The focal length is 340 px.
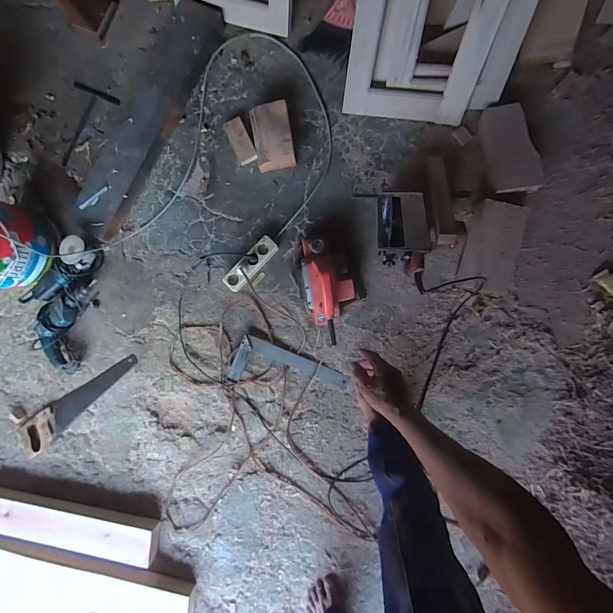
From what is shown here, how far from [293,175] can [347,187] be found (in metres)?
0.175

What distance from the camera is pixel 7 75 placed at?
3.756 feet

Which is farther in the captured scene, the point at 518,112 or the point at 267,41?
the point at 267,41

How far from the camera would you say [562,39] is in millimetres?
926

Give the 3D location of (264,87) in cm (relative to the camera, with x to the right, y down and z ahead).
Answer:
(-14.2, -72.1, 108.4)

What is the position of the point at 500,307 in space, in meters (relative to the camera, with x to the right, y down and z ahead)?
(0.554, 0.000, 1.021)

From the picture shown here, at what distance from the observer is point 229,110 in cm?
109.1

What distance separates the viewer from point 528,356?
1014mm

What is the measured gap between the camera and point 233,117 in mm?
1065

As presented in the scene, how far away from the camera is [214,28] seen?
1076 mm

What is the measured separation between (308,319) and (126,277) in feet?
2.060

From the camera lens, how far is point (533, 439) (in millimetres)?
1000

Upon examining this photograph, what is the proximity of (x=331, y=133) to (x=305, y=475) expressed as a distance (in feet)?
3.525

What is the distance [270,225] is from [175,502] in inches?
37.50

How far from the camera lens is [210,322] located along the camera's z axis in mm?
1085

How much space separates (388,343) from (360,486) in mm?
436

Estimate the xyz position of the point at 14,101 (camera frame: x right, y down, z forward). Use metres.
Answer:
(-1.090, -0.762, 1.153)

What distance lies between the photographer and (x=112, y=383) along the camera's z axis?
3.660 ft

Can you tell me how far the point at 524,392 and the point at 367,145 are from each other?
0.857m

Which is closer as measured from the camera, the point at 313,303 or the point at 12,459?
the point at 313,303

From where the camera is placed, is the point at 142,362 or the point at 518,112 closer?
the point at 518,112
